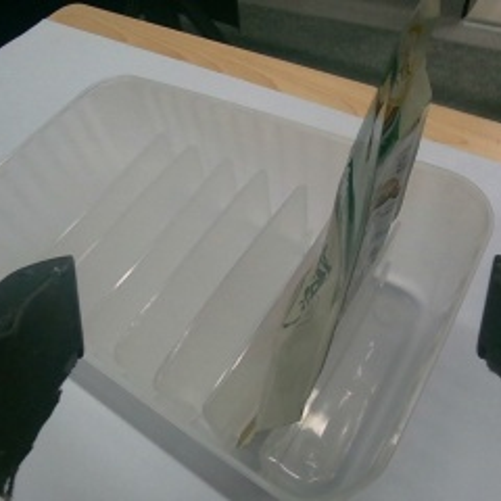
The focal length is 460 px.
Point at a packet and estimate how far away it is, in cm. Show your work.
Position in the image: (255, 401)
Edge pixels: (234, 444), (427, 83)
Span in pixels = sqrt((427 - 234)^2 + (444 - 83)^2) = 409 px
Actual span: about 16.1 cm
Depth = focal length * actual span / span in pixels = 460 * 16.1 / 409 = 18.1 cm
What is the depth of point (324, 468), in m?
0.219
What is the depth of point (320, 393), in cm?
23.9
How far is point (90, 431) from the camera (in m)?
0.249
